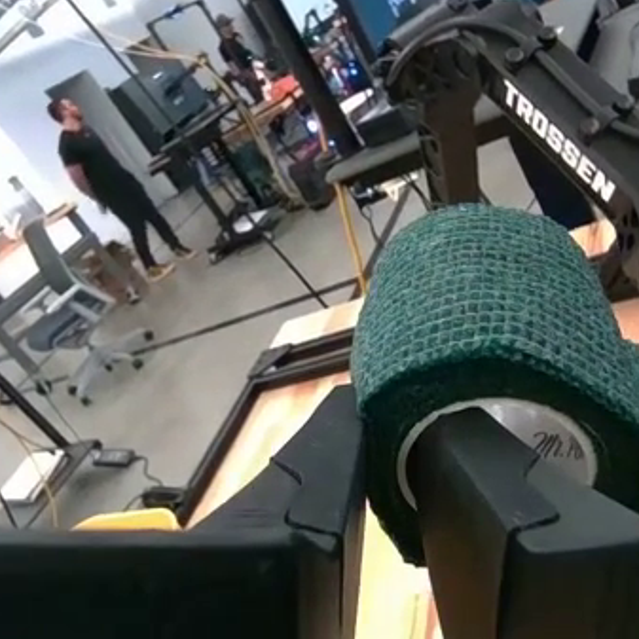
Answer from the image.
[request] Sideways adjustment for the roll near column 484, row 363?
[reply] right: 1.1 centimetres
